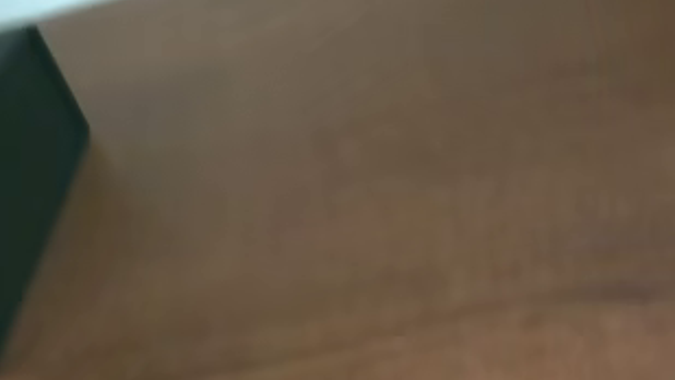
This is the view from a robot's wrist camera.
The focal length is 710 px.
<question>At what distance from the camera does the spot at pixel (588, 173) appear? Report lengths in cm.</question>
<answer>33.5</answer>
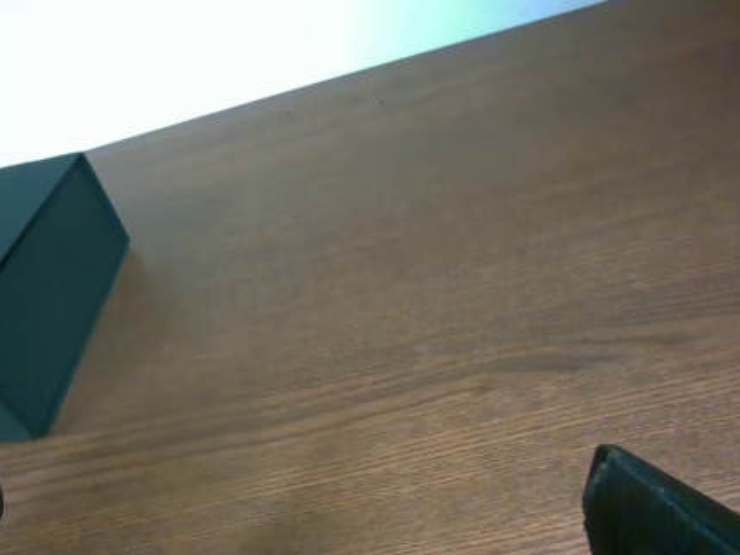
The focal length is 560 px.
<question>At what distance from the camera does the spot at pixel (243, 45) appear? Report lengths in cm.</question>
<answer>55.0</answer>
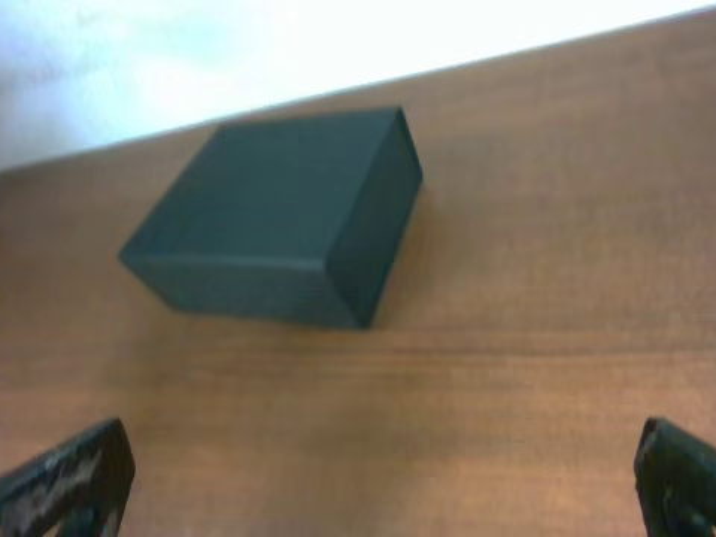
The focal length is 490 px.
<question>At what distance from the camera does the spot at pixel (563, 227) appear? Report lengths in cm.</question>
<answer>37.9</answer>
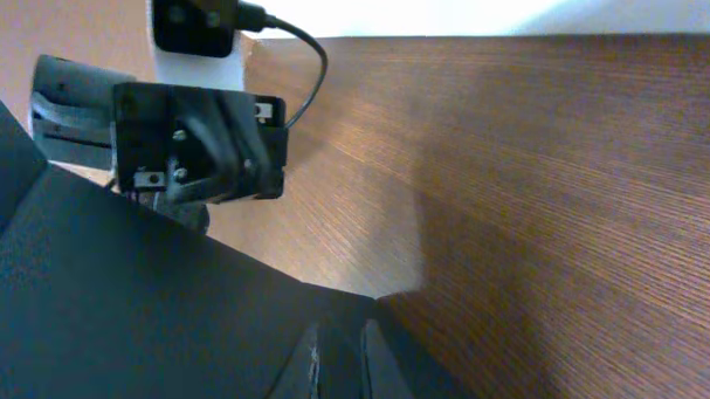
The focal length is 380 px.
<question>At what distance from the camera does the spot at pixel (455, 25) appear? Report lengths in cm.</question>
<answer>35.3</answer>
